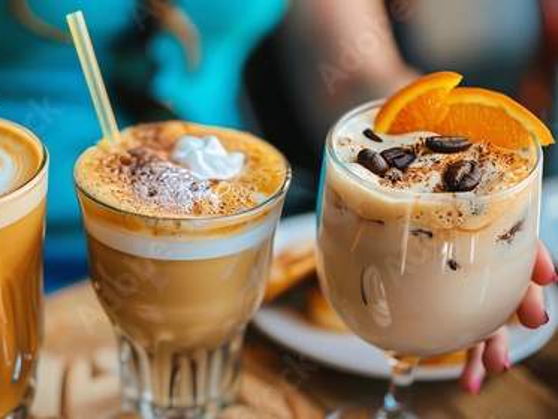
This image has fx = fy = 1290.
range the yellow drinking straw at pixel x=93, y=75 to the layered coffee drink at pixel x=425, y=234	6.0 in
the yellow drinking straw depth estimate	21.0 in
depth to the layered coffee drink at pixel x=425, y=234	18.9 in
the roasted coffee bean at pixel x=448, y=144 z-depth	19.6 in
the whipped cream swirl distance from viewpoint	20.6 in
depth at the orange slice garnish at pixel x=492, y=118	19.8 in
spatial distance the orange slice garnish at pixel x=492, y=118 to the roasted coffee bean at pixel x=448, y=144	0.9 in
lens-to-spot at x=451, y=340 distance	20.1 in
